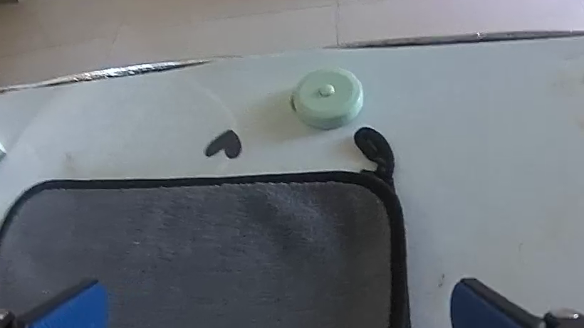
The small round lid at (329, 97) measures 2.0 inches across.
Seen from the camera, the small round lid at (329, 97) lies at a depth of 14.7 inches.
